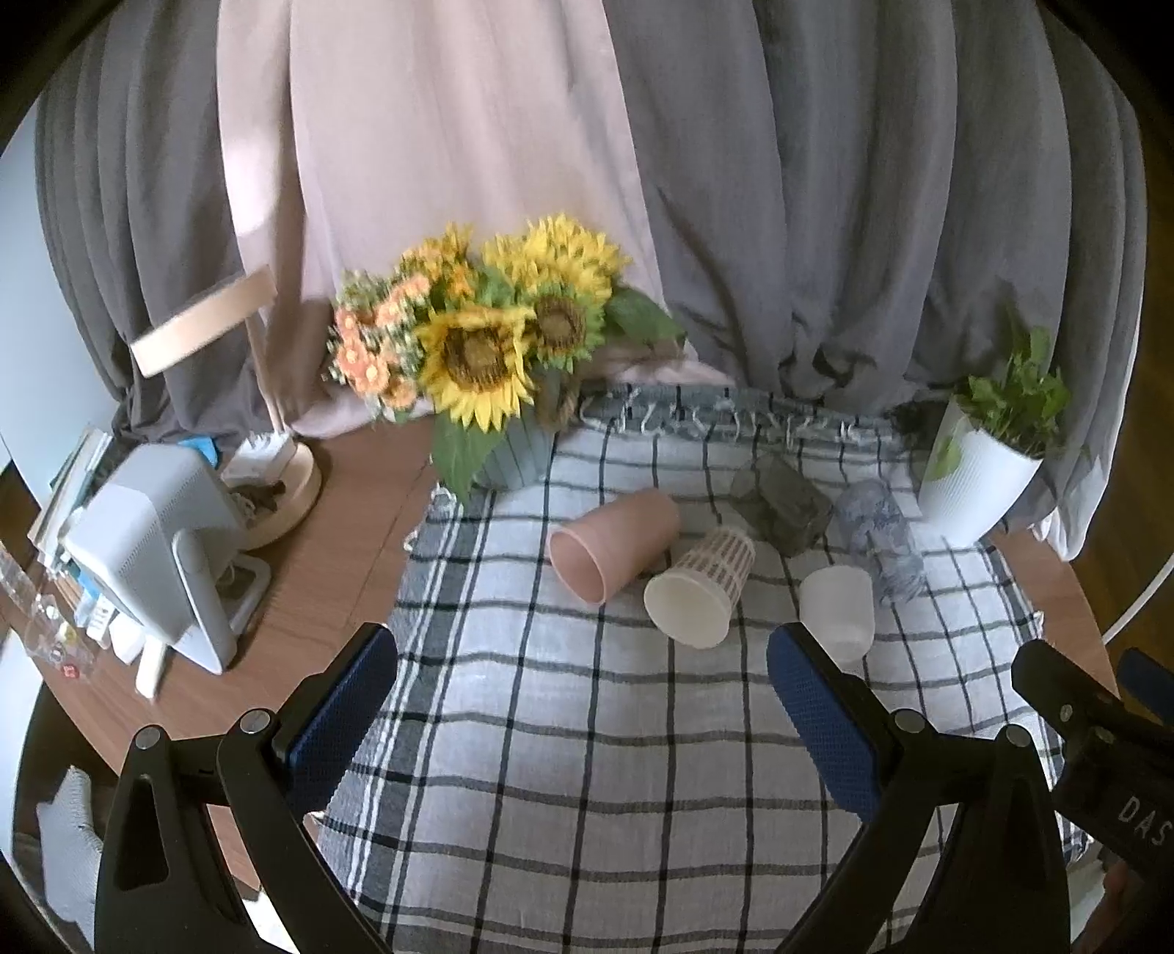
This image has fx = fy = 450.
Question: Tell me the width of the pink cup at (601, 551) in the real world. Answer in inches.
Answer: 2.5 in

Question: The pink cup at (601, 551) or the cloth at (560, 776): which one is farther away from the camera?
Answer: The pink cup

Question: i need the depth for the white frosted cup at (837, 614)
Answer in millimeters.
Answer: 303 mm

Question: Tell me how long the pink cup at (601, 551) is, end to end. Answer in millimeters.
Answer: 120 mm

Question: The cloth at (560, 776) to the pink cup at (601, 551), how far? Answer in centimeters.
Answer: 17.4 cm

